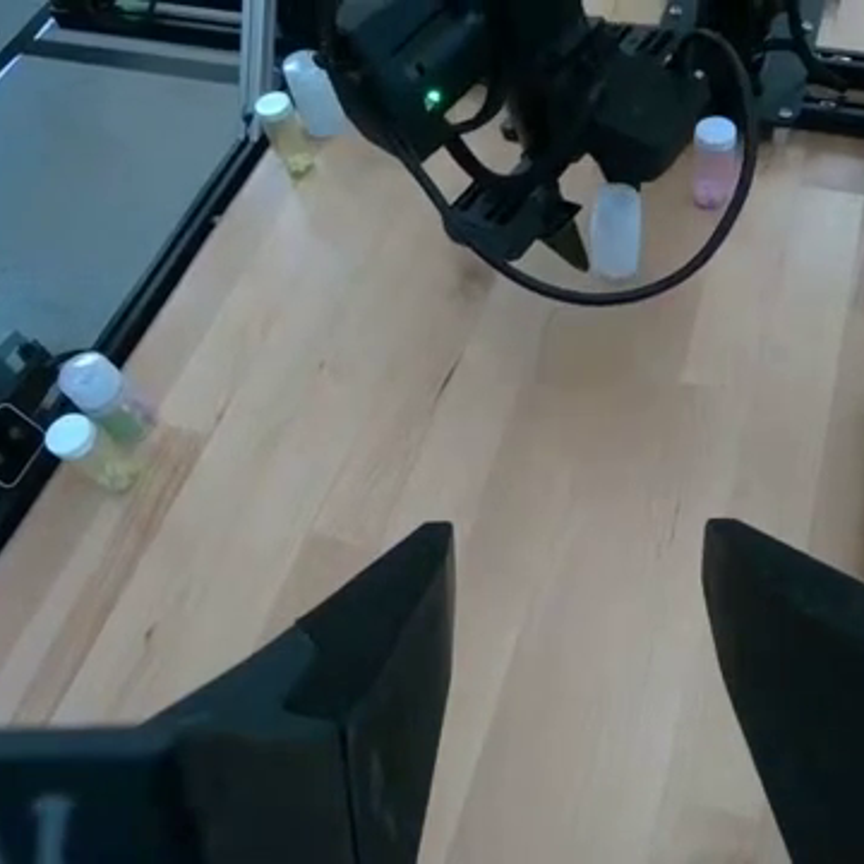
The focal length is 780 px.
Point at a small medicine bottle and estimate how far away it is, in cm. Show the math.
Pixel: (92, 382)
Opposite edges: (70, 360), (144, 435)
Span in the image = √((144 − 70)² + (435 − 360)²) = 105 px
True span ≈ 6.6 cm
Depth = focal length × true span / span in the image = 780 × 6.6 / 105 = 49.0 cm
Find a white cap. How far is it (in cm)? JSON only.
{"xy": [70, 435], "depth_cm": 45.4}
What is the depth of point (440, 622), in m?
0.088
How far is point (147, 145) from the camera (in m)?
1.868
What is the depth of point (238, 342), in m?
0.556
